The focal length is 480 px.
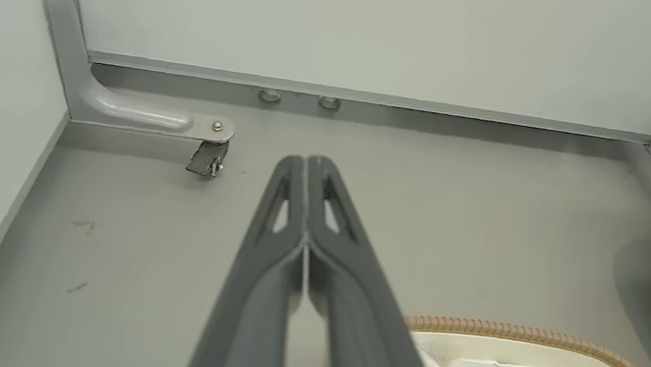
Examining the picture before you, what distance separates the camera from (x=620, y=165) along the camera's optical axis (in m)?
0.873

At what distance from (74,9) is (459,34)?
1.607ft

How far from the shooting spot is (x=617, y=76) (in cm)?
72.6

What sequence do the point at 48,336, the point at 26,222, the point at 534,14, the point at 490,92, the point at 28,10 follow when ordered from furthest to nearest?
1. the point at 490,92
2. the point at 534,14
3. the point at 26,222
4. the point at 48,336
5. the point at 28,10

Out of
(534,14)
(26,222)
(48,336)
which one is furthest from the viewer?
(534,14)

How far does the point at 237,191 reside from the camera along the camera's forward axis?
648 mm

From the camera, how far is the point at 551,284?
0.660m

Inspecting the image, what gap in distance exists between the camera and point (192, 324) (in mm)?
518

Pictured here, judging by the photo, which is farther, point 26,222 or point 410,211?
point 410,211

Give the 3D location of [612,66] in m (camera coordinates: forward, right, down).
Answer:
(0.712, 0.421, -0.172)

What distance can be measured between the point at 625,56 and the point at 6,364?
2.828 feet

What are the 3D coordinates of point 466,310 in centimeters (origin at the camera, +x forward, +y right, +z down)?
(60.4, 17.1, 15.2)

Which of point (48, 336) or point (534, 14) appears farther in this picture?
point (534, 14)

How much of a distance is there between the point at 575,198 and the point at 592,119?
5.10 inches

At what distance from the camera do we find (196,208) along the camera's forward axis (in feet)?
2.022

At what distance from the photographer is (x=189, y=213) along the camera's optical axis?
610mm

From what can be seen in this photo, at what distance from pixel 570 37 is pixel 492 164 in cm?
22.4

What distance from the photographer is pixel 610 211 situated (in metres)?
0.784

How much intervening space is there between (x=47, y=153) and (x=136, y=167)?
127 mm

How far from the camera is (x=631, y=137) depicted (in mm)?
818

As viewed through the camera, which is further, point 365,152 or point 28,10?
point 365,152

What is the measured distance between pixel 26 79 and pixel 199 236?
10.33 inches

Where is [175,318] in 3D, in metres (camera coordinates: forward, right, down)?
(0.519, -0.161, 0.145)
